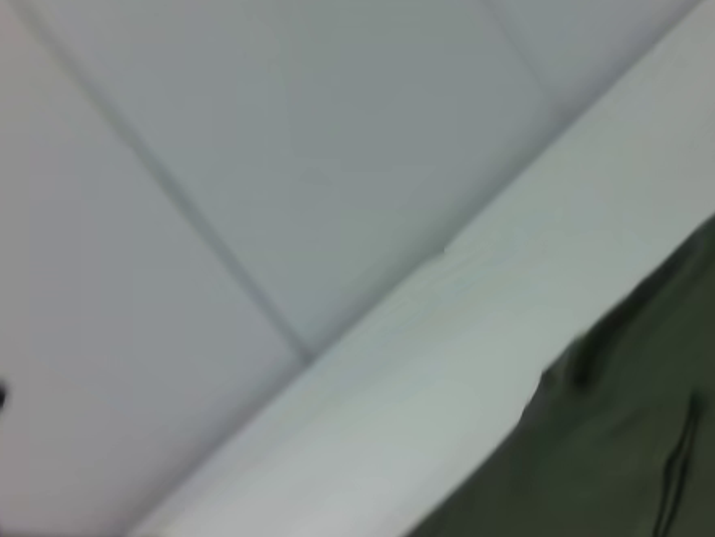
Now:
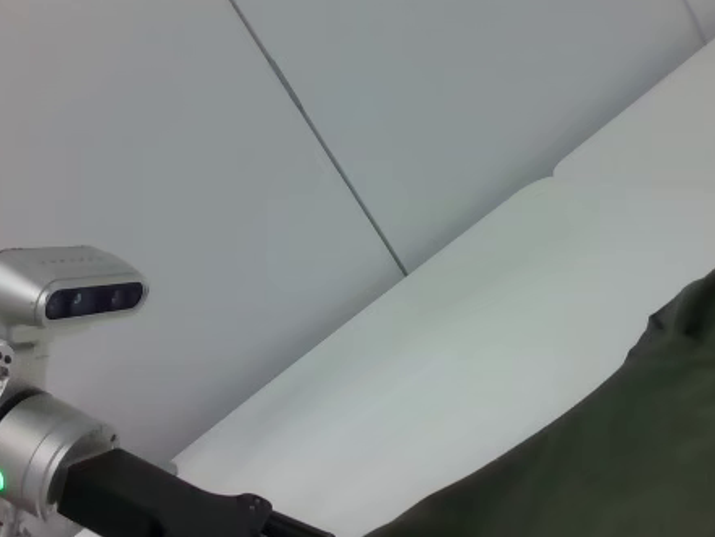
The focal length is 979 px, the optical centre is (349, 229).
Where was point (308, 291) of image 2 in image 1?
[212, 389]
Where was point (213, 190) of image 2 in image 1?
[106, 294]
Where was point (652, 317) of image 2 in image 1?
[545, 373]
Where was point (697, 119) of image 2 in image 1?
[572, 187]
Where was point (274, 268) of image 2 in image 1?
[175, 369]
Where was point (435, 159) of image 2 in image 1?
[329, 246]
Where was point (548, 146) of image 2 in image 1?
[438, 226]
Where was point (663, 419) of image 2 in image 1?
[561, 469]
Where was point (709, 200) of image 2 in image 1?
[588, 259]
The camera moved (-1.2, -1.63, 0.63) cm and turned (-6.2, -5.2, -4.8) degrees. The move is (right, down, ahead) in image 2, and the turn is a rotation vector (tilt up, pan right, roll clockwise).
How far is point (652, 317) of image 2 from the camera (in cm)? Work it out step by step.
Match in image 1: (545, 373)
Lens distortion: small
Corrected for the turn = (545, 373) rotated by (6.2, 5.2, 4.8) degrees = (628, 288)
Shift in y = 288 - 317 = -29 px
Pixels from centre = 288 - 229 = 59 px
Depth = (focal length · move down - pixels from centre · move ahead) / shift = (979 · (-1.63) - 59 · 0.63) / (-29) = (-1595.77 - 37.17) / (-29) = -1632.94 / (-29) = 56.3 cm
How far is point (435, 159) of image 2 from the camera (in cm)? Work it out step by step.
Match in image 1: (329, 246)
Lens distortion: small
Corrected for the turn = (329, 246) rotated by (6.2, 5.2, 4.8) degrees = (421, 142)
Shift in y = 142 - 159 = -17 px
Pixels from centre = 142 - 229 = -87 px
Depth = (focal length · move down - pixels from centre · move ahead) / shift = (979 · (-1.63) - (-87) · 0.63) / (-17) = (-1595.77 - (-54.81)) / (-17) = -1540.96 / (-17) = 90.6 cm
